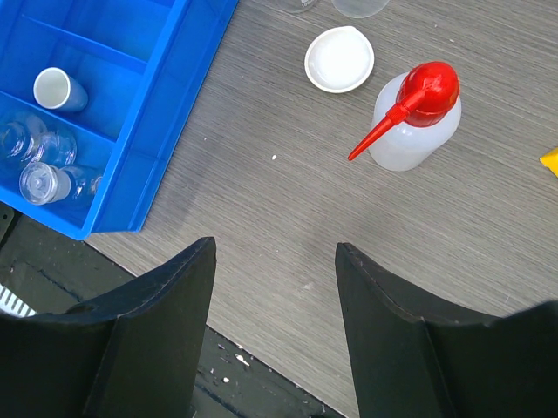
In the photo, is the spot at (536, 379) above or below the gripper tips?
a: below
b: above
a
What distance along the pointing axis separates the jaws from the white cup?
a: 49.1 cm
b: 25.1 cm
b
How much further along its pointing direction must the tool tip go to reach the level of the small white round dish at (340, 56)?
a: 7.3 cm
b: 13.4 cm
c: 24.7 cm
c
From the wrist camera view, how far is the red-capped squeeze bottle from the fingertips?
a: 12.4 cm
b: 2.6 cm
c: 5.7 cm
a
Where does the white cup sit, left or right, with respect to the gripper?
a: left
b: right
a
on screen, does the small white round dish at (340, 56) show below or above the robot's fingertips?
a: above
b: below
a
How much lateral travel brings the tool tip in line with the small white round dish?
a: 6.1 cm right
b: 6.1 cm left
a
